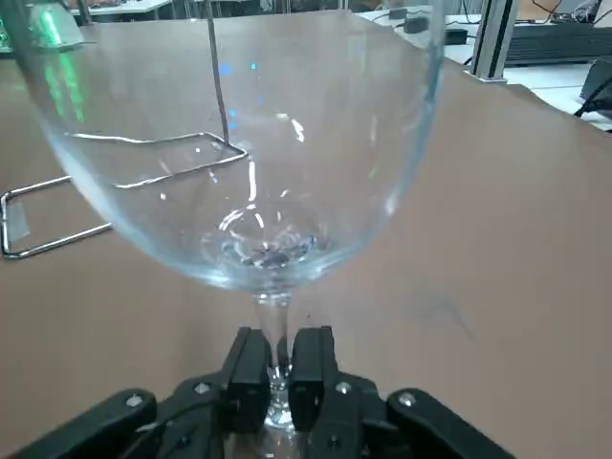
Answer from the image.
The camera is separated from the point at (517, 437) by 6.1 in.
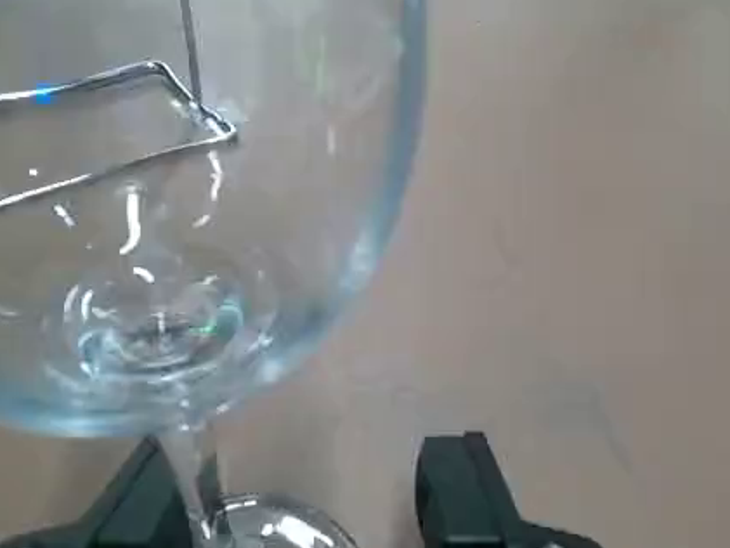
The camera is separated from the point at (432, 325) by 9.8 in.
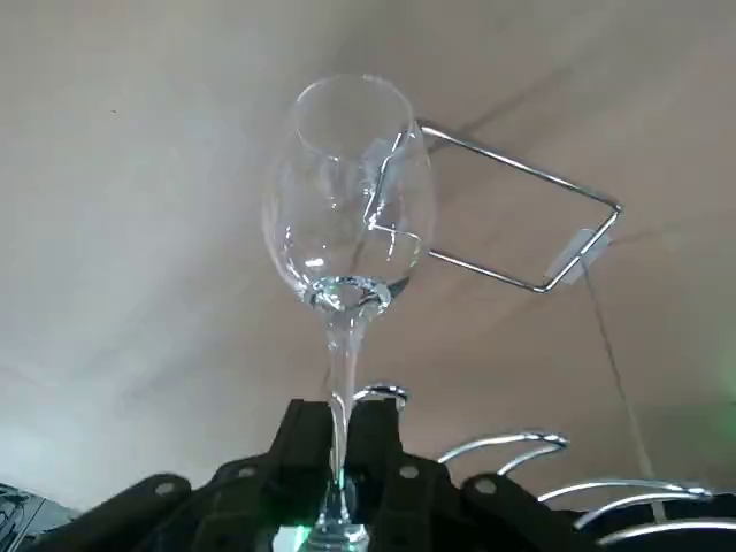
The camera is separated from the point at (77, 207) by 18.1 in.
